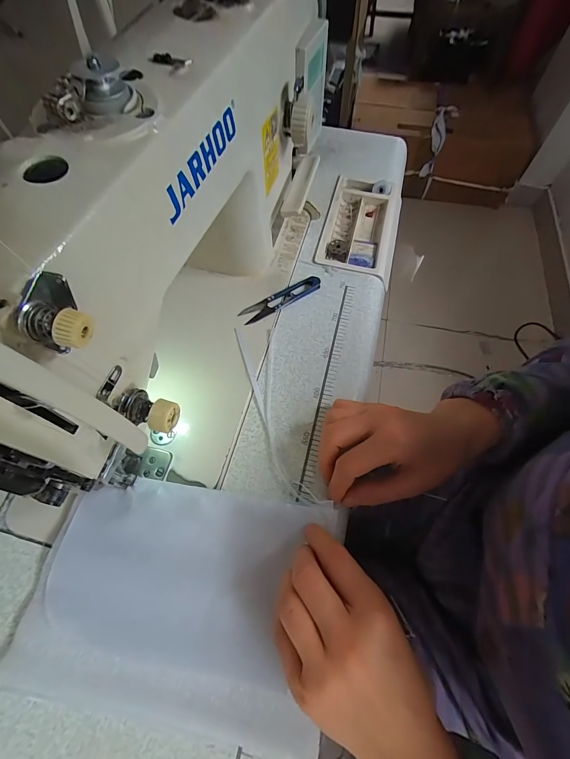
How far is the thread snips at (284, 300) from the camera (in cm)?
39.9
